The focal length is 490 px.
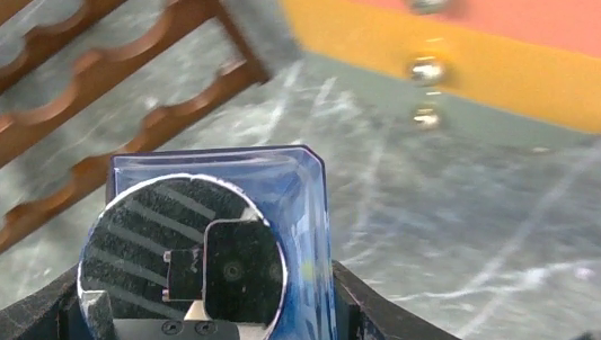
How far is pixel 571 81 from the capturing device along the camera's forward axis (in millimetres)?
290

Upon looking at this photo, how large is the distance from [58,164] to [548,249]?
50.7 centimetres

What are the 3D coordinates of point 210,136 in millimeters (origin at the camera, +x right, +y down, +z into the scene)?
(-96, -35, 513)

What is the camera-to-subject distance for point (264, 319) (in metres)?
0.099

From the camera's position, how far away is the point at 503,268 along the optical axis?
0.406 metres

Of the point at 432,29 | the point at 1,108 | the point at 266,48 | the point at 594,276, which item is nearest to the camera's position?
the point at 432,29

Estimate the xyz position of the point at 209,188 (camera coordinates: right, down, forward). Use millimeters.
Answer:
(-20, 4, 105)

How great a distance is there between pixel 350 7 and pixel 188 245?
252 mm

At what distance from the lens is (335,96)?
1.613 ft

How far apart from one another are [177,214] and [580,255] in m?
0.383

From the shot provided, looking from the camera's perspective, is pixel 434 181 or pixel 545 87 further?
pixel 434 181

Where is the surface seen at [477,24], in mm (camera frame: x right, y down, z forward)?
(93, -77, 279)

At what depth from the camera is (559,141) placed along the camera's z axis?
1.174 feet

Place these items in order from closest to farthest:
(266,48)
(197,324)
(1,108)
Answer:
(197,324) < (266,48) < (1,108)

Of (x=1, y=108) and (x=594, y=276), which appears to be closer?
(x=594, y=276)

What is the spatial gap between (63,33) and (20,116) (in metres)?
0.232

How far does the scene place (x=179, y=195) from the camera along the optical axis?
0.104 meters

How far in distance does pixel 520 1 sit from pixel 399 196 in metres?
0.219

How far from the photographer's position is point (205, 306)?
9.8 centimetres

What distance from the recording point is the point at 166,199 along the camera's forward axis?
10.3 cm

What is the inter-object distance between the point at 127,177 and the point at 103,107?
0.486 m

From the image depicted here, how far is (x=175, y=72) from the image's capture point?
0.549 meters

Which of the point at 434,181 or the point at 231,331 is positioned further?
the point at 434,181
